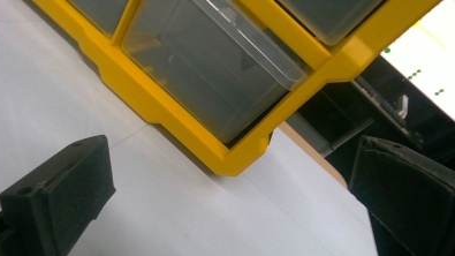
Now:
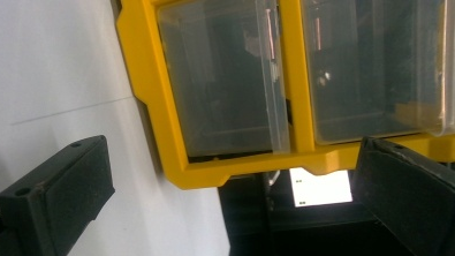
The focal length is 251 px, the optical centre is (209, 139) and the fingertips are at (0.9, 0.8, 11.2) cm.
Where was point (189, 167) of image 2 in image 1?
[228, 152]
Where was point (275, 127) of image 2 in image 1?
[271, 65]
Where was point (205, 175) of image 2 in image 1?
[244, 151]
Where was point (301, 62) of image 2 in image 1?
out of view
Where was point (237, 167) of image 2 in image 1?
[266, 125]
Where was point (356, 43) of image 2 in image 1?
out of view
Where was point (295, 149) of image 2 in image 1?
[309, 68]
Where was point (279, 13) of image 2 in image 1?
out of view
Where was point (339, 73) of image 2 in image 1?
out of view
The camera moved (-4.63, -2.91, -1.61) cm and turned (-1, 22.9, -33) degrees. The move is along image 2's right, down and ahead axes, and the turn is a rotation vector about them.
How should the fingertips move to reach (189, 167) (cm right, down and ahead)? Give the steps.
In image 1: (228, 152)
Lens distortion: small
With the camera's turn undone = (228, 152) rotated by (1, -22.9, 33) degrees = (121, 128)
Shift in x = 121 - 189 = -68 px
Pixels from centre = 121 - 209 = -88 px
Depth = (focal length * move right - pixels from centre * move ahead) / shift = (251 * (-4.63) - (-88) * (-1.61)) / (-68) = (-1162.13 - 141.68) / (-68) = -1303.81 / (-68) = 19.2 cm
Right of the camera = (x - centre x) * depth / focal length = (189 - 209) * 19.2 / 251 = -1.5 cm
Down from the camera = (y - centre y) * depth / focal length = (167 - 139) * 19.2 / 251 = 2.1 cm
Offset = (right, down, depth) - fingertips = (-1.5, 2.1, 19.2) - (0.9, 0.8, 11.2) = (-2.4, 1.3, 8.0) cm
If I closed now, would that point be between the fingertips? no
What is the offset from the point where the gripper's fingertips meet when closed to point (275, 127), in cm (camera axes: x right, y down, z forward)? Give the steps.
In image 1: (271, 65)
Lens distortion: small
With the camera's turn undone = (271, 65) rotated by (1, -22.9, 33) degrees = (205, 80)
Shift in x = 205 - 275 = -70 px
Pixels from centre = 205 - 209 = -4 px
Depth = (focal length * move right - pixels from centre * move ahead) / shift = (251 * (-4.63) - (-4) * (-1.61)) / (-70) = (-1162.13 - 6.44) / (-70) = -1168.57 / (-70) = 16.7 cm
Right of the camera = (x - centre x) * depth / focal length = (275 - 209) * 16.7 / 251 = 4.4 cm
Down from the camera = (y - centre y) * depth / focal length = (127 - 139) * 16.7 / 251 = -0.8 cm
Offset = (right, down, depth) - fingertips = (4.4, -0.8, 16.7) - (0.9, 0.8, 11.2) = (3.5, -1.6, 5.5) cm
If I closed now, would that point be between the fingertips? no
